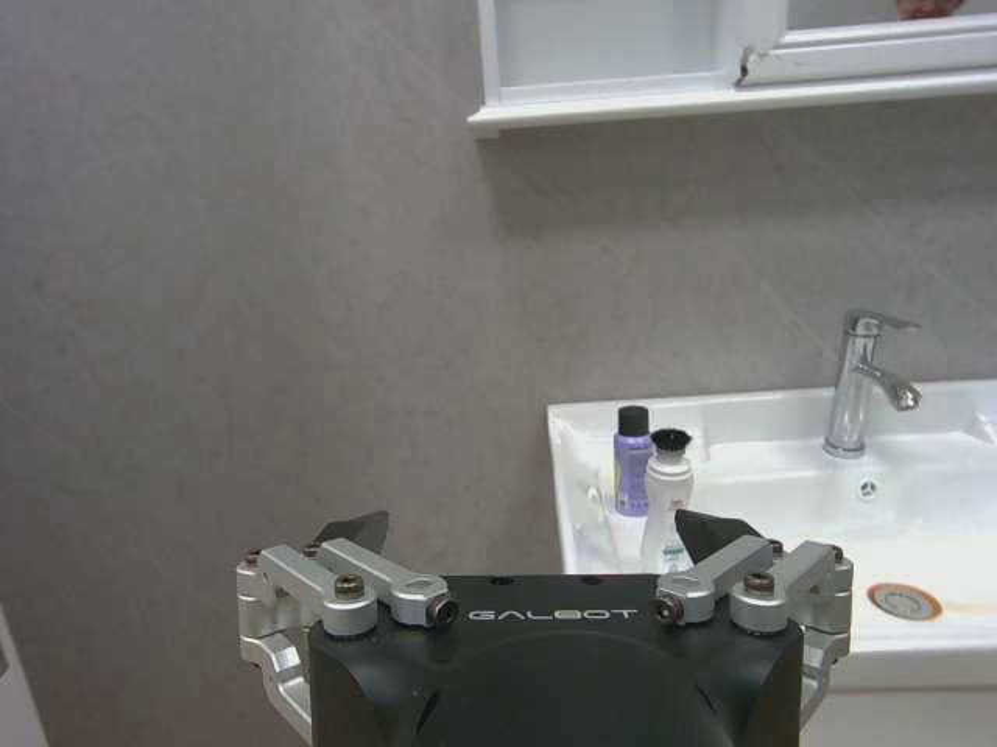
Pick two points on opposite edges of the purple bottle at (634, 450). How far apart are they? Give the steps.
Physical span ≈ 12.7 cm
Edges: (634, 406), (634, 515)
Span in pixels = 515 - 406 = 109 px
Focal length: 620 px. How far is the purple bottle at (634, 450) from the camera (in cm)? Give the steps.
Depth = focal length × physical span / span in pixels = 620 × 12.7 / 109 = 72.2 cm
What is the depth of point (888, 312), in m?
0.839
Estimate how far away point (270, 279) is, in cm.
84.8
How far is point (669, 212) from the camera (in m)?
0.809
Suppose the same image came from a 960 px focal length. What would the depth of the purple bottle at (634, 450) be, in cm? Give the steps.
Depth = focal length × physical span / span in pixels = 960 × 12.7 / 109 = 111.9 cm
